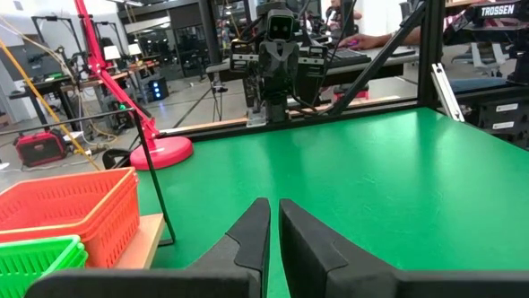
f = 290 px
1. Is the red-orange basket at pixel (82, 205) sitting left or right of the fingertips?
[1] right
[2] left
2
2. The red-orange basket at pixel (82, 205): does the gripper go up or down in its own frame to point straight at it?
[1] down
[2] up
1
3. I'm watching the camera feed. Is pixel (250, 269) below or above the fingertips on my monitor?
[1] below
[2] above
1
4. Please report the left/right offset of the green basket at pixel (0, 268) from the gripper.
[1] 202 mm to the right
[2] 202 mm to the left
2
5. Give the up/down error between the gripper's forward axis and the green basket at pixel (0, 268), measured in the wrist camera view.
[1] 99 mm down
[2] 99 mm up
1
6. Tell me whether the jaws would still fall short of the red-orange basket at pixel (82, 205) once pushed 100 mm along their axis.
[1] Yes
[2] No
1
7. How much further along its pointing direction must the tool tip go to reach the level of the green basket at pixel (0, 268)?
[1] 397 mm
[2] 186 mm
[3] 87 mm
3
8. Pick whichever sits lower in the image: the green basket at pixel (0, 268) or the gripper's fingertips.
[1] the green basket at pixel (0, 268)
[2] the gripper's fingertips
1
